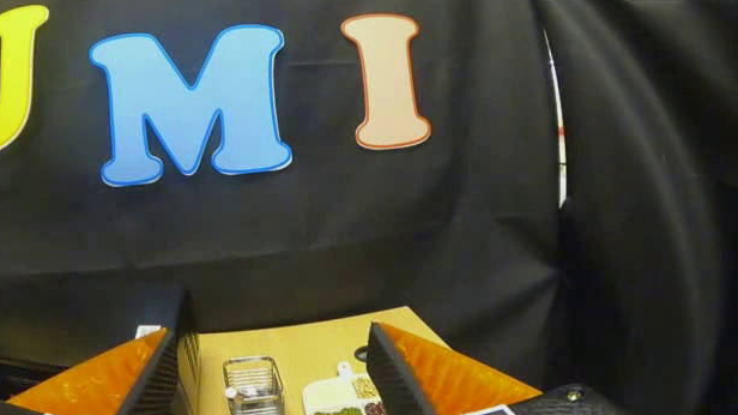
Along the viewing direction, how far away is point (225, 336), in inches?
25.7
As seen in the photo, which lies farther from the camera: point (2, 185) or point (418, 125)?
point (418, 125)
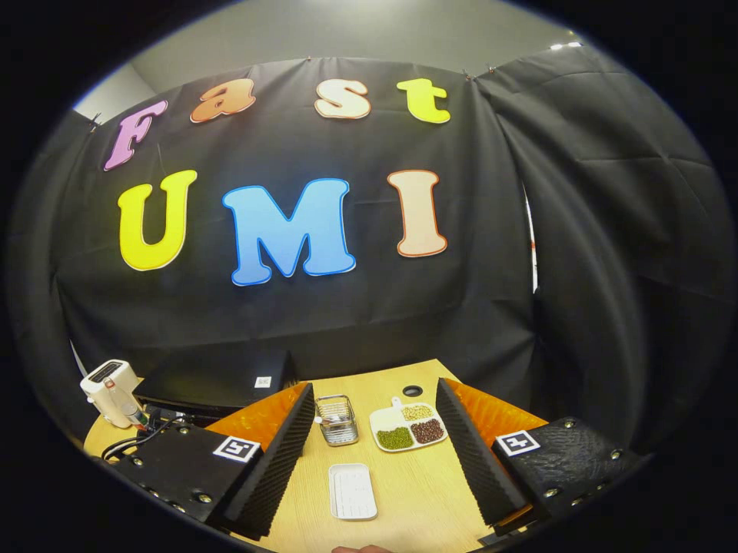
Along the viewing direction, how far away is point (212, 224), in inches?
22.1
